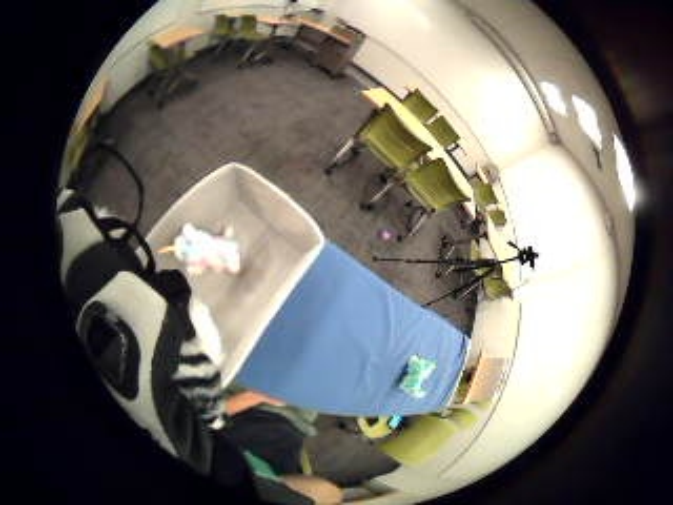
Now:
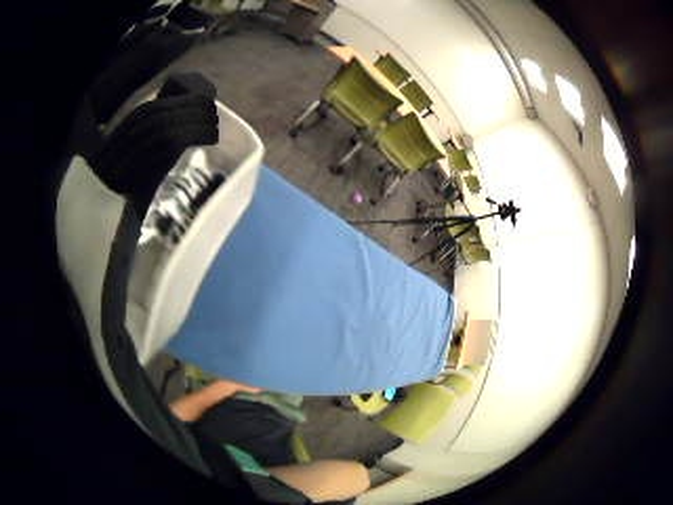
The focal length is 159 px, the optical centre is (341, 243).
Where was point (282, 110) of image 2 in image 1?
[318, 146]
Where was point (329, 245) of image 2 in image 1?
[359, 297]
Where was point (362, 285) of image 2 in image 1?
[384, 330]
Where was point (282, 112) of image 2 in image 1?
[318, 148]
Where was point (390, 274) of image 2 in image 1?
[409, 321]
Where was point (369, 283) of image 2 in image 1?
[390, 328]
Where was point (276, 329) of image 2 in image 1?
[311, 362]
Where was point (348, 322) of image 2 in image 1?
[368, 361]
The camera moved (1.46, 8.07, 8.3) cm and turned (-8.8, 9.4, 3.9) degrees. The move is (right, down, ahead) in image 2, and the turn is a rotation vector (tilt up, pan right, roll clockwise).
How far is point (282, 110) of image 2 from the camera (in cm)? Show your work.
In image 1: (318, 146)
Lens distortion: too large to triangulate
Depth ≈ 117.8 cm
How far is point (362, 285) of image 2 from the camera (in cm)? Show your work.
In image 1: (384, 330)
Lens distortion: too large to triangulate
Depth ≈ 42.0 cm
